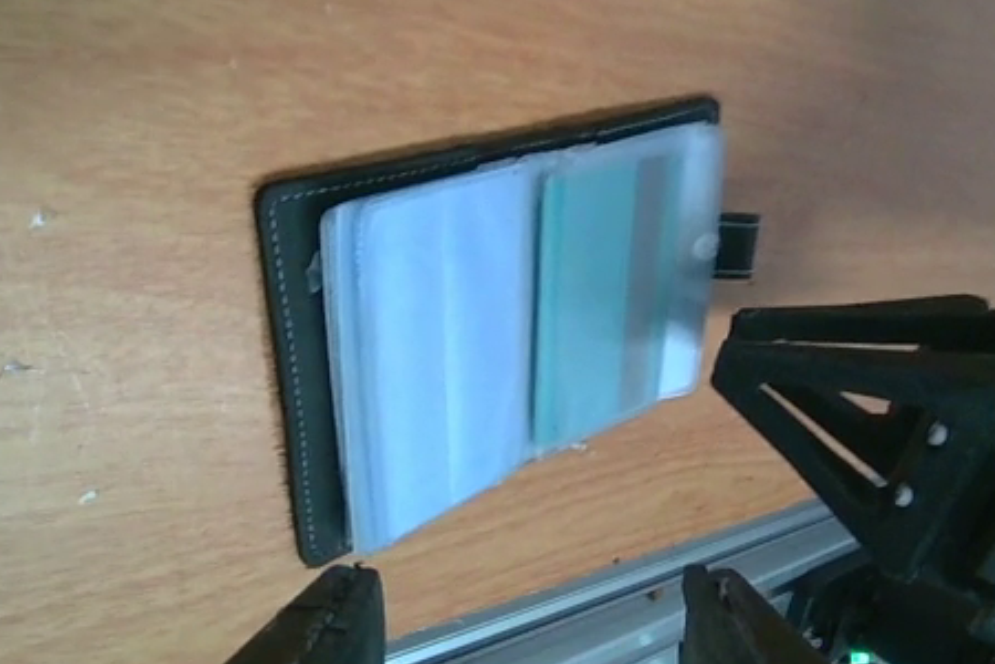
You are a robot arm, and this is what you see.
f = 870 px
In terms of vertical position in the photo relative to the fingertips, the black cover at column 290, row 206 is further up.
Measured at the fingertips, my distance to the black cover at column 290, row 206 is 4.6 inches.
